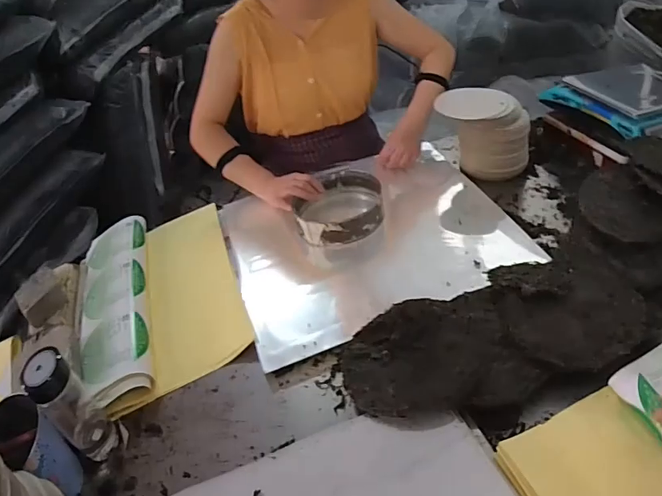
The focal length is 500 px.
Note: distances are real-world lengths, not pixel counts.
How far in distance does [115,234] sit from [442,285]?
71.8 centimetres

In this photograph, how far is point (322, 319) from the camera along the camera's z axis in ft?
2.56

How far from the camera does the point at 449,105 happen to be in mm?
953

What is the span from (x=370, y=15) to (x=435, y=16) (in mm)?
959

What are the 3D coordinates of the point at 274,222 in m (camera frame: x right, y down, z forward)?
(-0.121, -0.054, 1.048)

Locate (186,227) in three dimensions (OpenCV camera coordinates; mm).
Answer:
(-321, -50, 1059)

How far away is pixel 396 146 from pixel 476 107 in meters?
0.20

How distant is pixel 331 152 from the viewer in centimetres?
110.8

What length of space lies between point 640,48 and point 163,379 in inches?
67.09

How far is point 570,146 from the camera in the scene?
3.398ft

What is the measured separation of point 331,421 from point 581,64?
7.377 feet

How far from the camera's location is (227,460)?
62.3 centimetres

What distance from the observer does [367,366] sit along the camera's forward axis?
648 millimetres

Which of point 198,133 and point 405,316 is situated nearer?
point 405,316

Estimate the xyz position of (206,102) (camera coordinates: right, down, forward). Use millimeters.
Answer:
(-294, -323, 1060)

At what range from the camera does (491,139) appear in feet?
3.10

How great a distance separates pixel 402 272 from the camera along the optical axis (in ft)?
2.72

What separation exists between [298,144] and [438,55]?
38.6cm

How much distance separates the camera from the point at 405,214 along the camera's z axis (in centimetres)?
97.6
